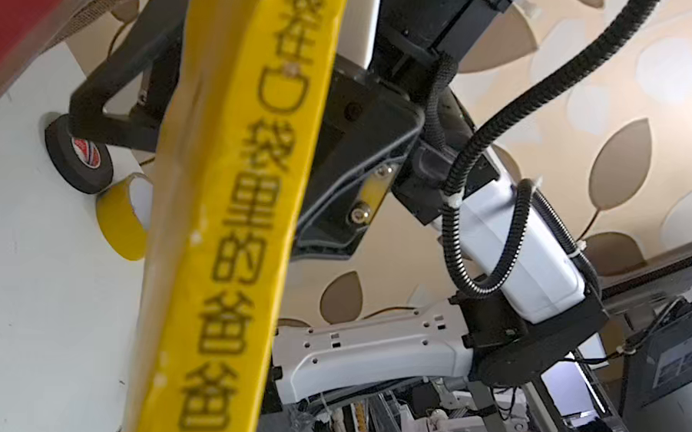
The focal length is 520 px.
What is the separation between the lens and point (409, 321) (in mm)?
532

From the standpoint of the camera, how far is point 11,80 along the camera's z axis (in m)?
0.274

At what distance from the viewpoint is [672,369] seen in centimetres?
79.4

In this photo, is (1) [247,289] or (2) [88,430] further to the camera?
(2) [88,430]

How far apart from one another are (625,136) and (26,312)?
743 mm

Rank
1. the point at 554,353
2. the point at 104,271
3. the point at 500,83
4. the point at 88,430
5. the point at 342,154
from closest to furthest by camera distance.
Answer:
the point at 342,154, the point at 88,430, the point at 554,353, the point at 104,271, the point at 500,83

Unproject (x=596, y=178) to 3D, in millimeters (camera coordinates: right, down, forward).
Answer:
(328, -39, 772)

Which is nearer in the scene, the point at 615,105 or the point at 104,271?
the point at 104,271

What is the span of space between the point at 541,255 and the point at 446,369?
5.94 inches

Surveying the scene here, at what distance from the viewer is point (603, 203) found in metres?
0.783

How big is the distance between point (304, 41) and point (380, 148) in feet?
0.493

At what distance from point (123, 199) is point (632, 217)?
68.1 centimetres

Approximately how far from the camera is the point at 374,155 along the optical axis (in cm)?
21.1

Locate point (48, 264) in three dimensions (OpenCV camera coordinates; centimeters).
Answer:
(-29.5, 4.4, 46.6)

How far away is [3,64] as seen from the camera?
0.892 ft

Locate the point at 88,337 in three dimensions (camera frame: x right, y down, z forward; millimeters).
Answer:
(-260, 114, 473)

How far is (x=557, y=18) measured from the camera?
2.341ft

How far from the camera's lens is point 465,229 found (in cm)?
39.5

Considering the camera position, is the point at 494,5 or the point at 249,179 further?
the point at 494,5

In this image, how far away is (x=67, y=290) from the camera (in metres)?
0.475

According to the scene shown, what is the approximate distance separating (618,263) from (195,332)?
2.815 feet

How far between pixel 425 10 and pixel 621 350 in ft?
1.918

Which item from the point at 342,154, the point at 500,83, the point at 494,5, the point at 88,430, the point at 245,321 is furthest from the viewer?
the point at 500,83
